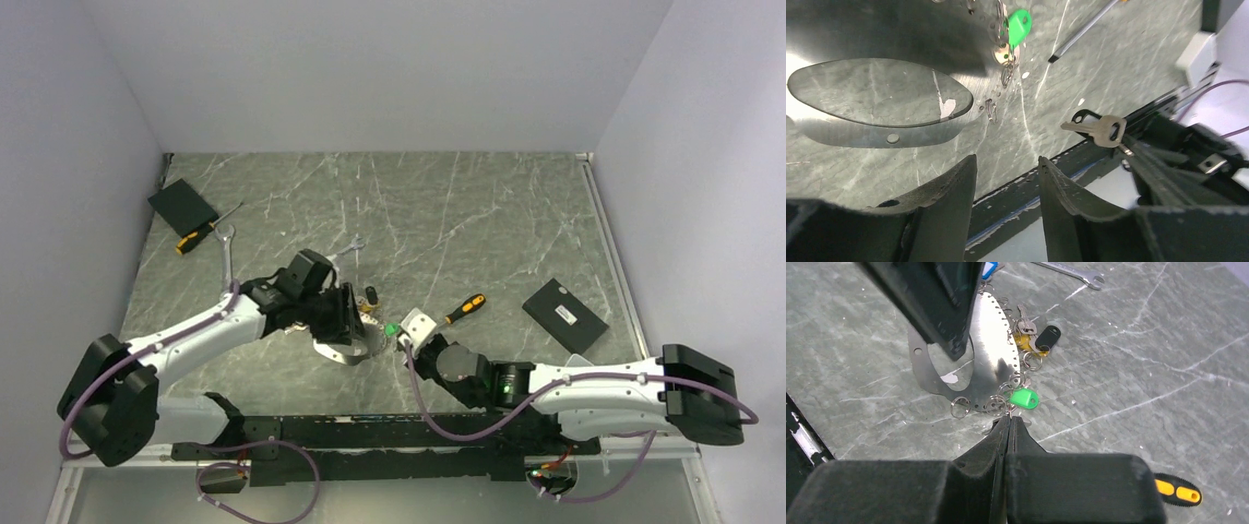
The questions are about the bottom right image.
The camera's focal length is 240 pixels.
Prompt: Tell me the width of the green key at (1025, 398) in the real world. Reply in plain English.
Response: A grasp on the green key at (1025, 398) requires a jaw opening of about 3 cm.

